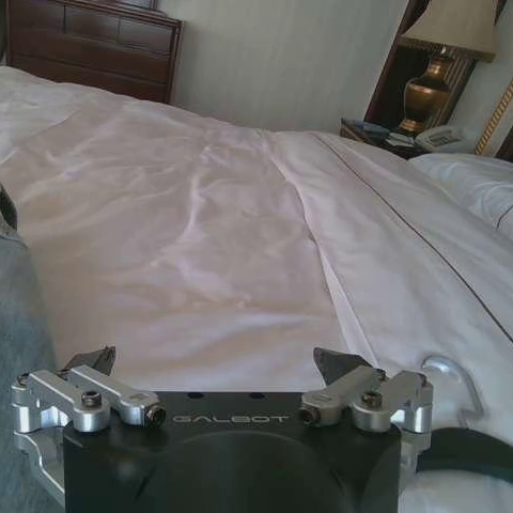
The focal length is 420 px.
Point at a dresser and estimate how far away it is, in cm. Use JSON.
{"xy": [117, 47], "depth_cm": 284.4}
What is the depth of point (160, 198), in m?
0.80
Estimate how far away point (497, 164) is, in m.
1.50
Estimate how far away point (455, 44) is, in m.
1.92
